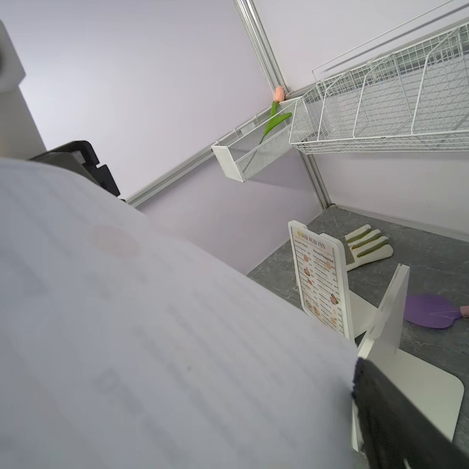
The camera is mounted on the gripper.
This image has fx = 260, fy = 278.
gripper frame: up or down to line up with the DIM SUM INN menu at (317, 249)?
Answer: down
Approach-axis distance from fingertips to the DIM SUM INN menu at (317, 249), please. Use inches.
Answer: 13.9 in
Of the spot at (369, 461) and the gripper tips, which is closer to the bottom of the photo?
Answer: the spot at (369, 461)
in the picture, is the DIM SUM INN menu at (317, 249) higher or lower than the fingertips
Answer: higher
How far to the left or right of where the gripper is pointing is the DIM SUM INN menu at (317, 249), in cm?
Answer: 11.9 cm right
